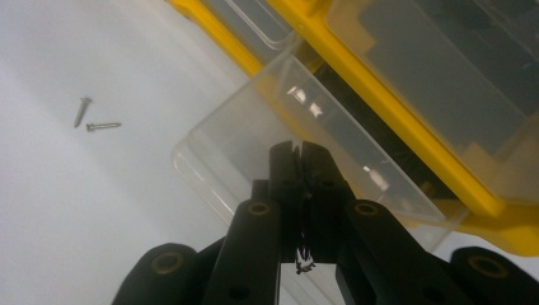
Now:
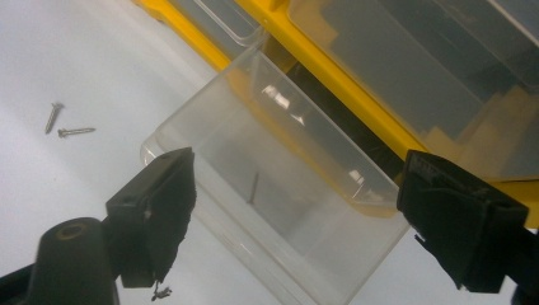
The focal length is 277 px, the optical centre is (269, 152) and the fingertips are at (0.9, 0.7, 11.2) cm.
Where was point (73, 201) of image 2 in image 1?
[100, 194]
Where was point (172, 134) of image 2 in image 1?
[201, 136]
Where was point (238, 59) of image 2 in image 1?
[270, 64]
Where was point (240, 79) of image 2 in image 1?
[270, 82]
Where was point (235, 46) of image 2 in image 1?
[265, 48]
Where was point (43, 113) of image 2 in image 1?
[72, 107]
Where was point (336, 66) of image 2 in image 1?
[370, 74]
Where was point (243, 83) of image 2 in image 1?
[271, 85]
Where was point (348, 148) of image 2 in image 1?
[371, 149]
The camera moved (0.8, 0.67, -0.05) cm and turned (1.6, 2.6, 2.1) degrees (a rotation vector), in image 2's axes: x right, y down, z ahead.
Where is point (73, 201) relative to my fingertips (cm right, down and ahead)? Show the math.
Match in image 1: (100, 194)
Lens distortion: small
Without the rotation = (100, 194) rotated by (-1.6, -2.6, -2.1) degrees = (83, 210)
Disparity in x = 83 - 73 = 10 px
Pixels from centre = 83 - 269 = -186 px
Depth = (focal length * move right - pixels from centre * move ahead) / disparity = (277 * 0.8 - (-186) * (-0.05)) / 10 = (221.6 - 9.3) / 10 = 212.3 / 10 = 21.2 cm
Right of the camera = (x - centre x) * depth / focal length = (73 - 269) * 21.2 / 277 = -15.0 cm
Down from the camera = (y - centre y) * depth / focal length = (201 - 152) * 21.2 / 277 = 3.8 cm
From the fingertips = (right, down, depth) - fingertips = (-15.0, 3.8, 21.2) - (0.9, 0.7, 11.2) = (-15.9, 3.1, 10.0) cm
Would the fingertips close on that exact spot? no
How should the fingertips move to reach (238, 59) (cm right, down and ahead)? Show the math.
Match in image 1: (270, 64)
Lens distortion: small
Without the rotation = (270, 64) rotated by (-1.6, -2.6, -2.1) degrees = (254, 73)
Disparity in x = 254 - 238 = 16 px
Pixels from centre = 254 - 269 = -15 px
Depth = (focal length * move right - pixels from centre * move ahead) / disparity = (277 * 0.8 - (-15) * (-0.05)) / 16 = (221.6 - 0.75) / 16 = 220.85 / 16 = 13.8 cm
Right of the camera = (x - centre x) * depth / focal length = (238 - 269) * 13.8 / 277 = -1.5 cm
Down from the camera = (y - centre y) * depth / focal length = (59 - 152) * 13.8 / 277 = -4.6 cm
From the fingertips = (right, down, depth) - fingertips = (-1.5, -4.6, 13.8) - (0.9, 0.7, 11.2) = (-2.4, -5.3, 2.6) cm
Would the fingertips close on that exact spot? no
